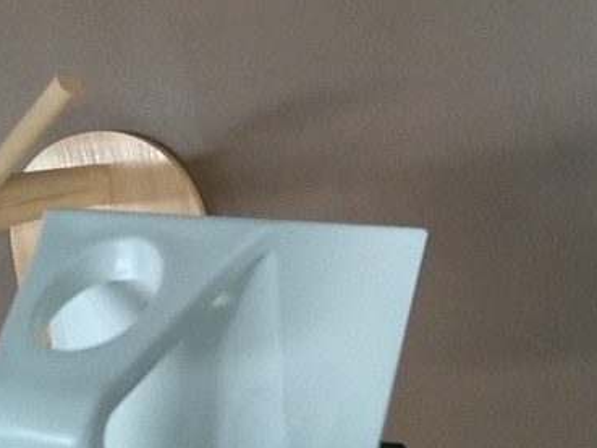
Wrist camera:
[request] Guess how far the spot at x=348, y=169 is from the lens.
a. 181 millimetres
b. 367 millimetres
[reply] b. 367 millimetres
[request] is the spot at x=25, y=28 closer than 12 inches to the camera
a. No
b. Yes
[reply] a. No
